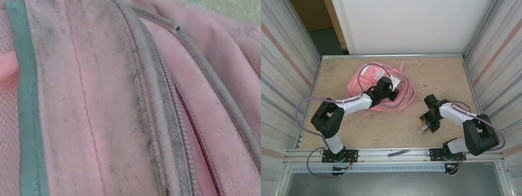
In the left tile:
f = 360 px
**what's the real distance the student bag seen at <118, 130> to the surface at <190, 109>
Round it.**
~3 centimetres

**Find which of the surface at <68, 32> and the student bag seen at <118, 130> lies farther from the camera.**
It's the surface at <68, 32>.

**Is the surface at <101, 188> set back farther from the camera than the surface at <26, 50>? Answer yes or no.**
no

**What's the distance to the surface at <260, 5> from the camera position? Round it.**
Estimated at 27 centimetres.

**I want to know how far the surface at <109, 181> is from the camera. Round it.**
Its depth is about 15 centimetres.

